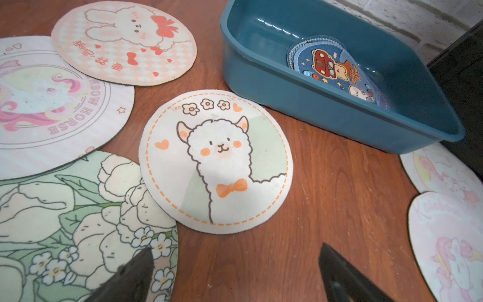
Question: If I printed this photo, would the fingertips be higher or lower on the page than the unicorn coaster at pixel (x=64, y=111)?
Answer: lower

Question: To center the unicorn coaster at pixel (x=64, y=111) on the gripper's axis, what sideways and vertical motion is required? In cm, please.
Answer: 17.5 cm left / 4.8 cm up

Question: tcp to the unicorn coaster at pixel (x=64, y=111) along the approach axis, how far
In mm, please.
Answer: 109 mm

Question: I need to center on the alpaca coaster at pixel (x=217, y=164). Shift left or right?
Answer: left

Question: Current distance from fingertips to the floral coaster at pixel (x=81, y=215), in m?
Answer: 0.135 m

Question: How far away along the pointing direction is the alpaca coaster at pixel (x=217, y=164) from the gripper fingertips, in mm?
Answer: 101 mm

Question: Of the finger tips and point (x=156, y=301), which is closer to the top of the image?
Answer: the finger tips

